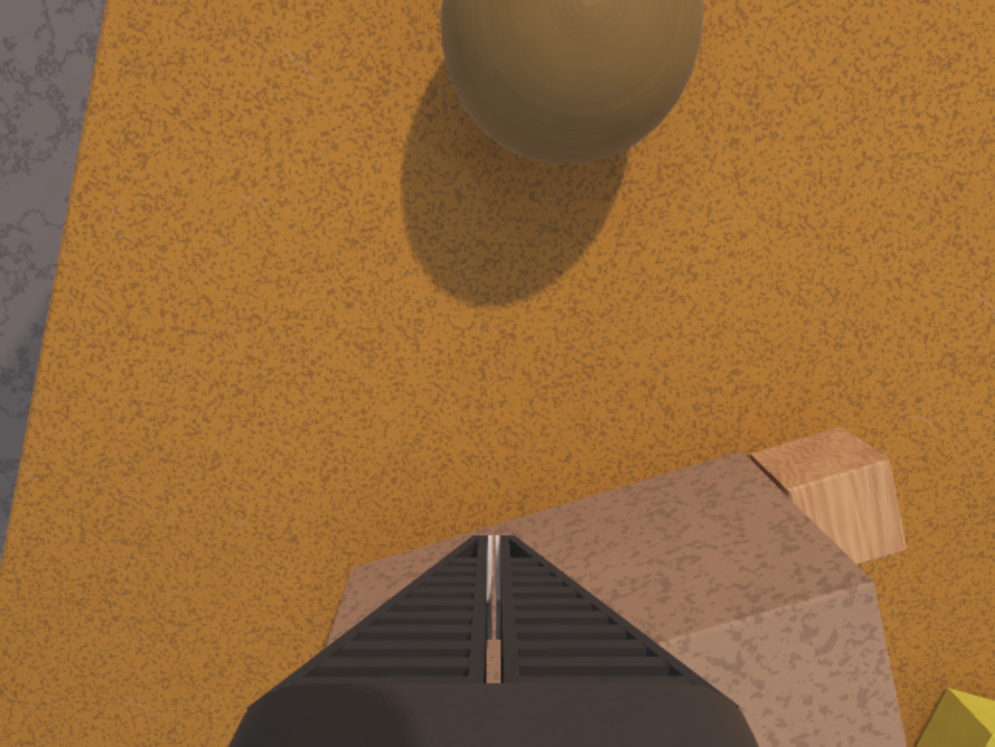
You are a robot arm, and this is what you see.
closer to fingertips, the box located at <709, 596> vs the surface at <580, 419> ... The box located at <709, 596>
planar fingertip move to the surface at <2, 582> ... Left 6.9 in and down 2.7 in
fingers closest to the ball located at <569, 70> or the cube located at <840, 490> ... The ball
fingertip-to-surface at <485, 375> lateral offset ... Left 0.1 in
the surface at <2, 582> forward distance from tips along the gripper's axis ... 4.3 in
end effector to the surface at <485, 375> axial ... 4.4 in
